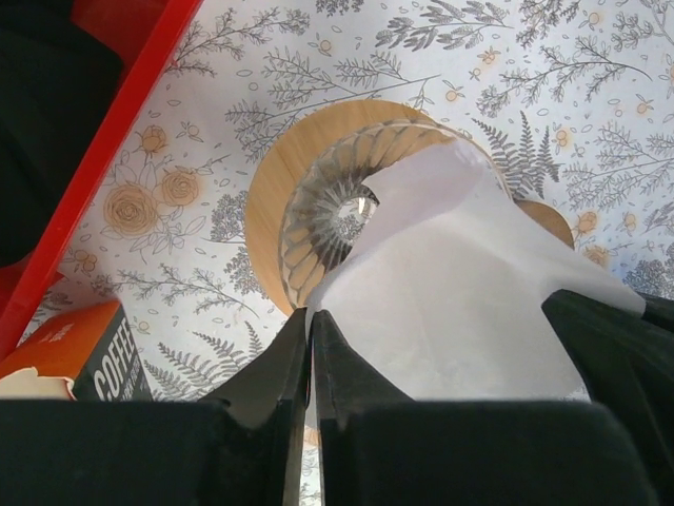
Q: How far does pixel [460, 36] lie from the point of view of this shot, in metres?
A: Looks like 0.357 metres.
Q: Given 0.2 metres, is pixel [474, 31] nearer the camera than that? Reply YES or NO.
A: NO
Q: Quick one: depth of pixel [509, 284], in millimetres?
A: About 144 millimetres from the camera.
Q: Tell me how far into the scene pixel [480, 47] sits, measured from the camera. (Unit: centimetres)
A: 36.2 centimetres, roughly.
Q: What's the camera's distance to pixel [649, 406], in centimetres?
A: I'd estimate 11.3 centimetres.
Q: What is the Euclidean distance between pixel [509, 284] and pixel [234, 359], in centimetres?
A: roughly 28.4 centimetres
